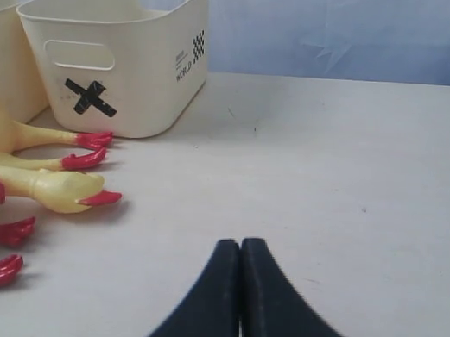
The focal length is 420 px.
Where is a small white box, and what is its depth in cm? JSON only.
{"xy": [122, 61], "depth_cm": 44.8}
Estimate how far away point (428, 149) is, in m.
0.487
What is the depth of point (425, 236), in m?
0.373
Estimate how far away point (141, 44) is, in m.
0.443
